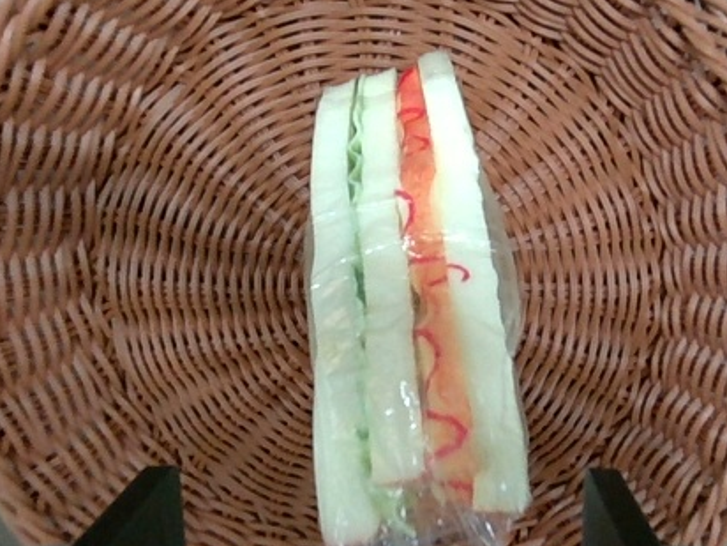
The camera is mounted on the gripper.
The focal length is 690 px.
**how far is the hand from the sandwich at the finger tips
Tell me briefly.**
Approximately 42 millimeters.

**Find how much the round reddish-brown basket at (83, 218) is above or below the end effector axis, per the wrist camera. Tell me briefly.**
52 millimeters up in the wrist view.

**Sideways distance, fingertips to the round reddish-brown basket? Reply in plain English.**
Roughly 122 millimeters to the left for the round reddish-brown basket.

